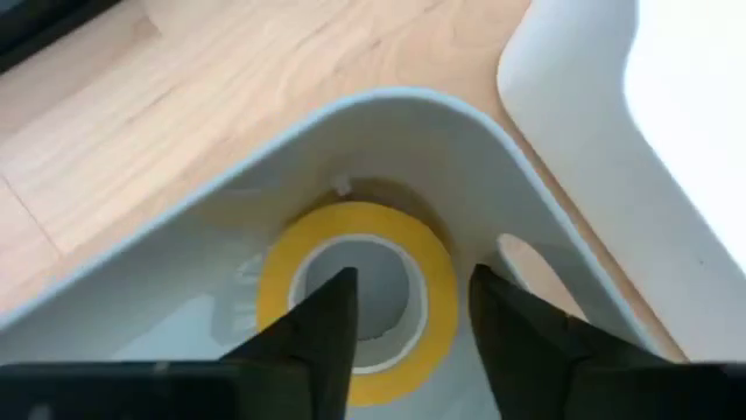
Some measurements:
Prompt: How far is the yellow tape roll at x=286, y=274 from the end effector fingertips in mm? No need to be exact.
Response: Around 38 mm

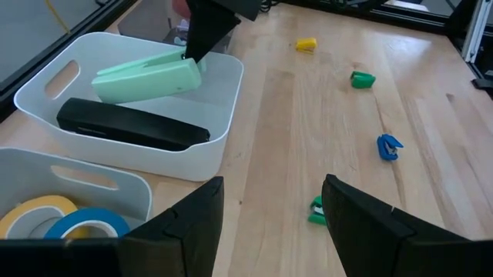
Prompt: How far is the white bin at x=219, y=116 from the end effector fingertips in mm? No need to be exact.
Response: Around 244 mm

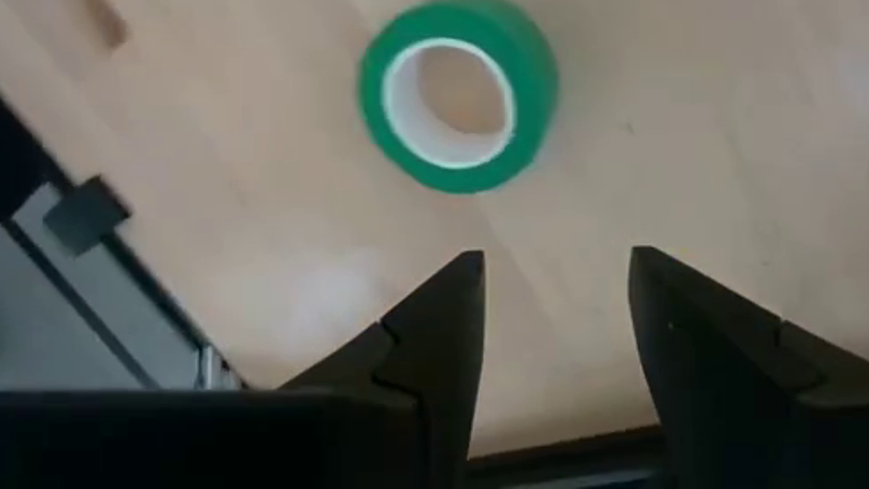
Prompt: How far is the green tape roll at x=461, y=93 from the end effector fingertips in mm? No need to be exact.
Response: Around 110 mm

